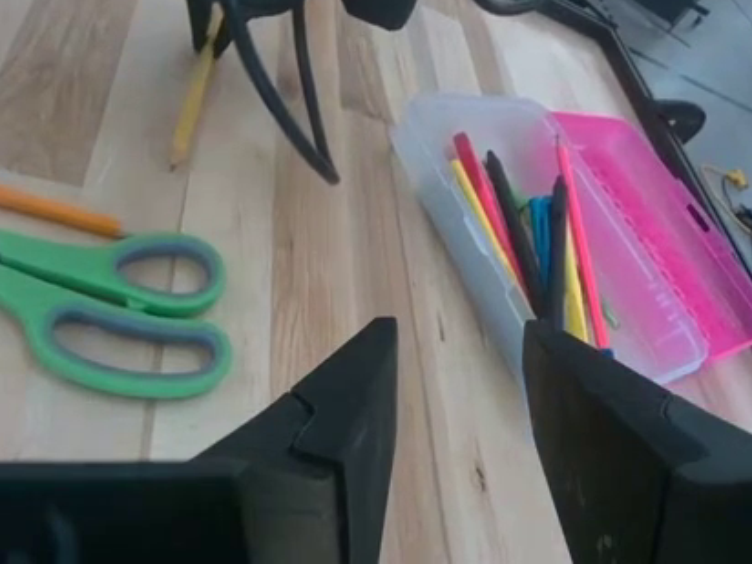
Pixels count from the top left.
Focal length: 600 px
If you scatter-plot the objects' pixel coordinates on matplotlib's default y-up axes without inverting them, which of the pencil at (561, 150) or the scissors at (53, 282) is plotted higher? the scissors
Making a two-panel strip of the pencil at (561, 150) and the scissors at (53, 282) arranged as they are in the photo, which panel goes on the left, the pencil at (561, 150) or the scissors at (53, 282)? the scissors
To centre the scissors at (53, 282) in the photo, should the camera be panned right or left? left
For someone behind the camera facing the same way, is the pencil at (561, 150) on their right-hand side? yes
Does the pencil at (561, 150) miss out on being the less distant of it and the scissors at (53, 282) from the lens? yes
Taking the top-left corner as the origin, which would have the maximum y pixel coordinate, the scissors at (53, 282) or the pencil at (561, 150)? the scissors
